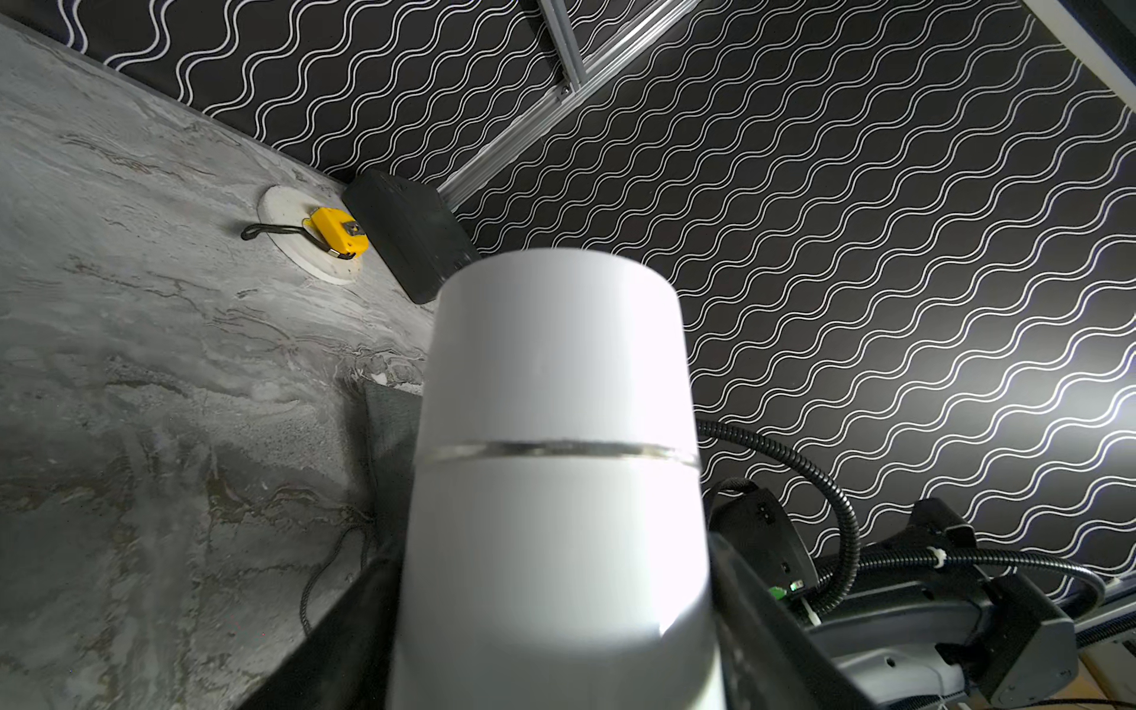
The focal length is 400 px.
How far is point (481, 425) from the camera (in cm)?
7.2
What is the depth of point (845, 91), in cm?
62.9
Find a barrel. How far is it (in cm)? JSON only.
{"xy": [552, 370], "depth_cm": 7.2}
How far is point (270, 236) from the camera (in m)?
0.409
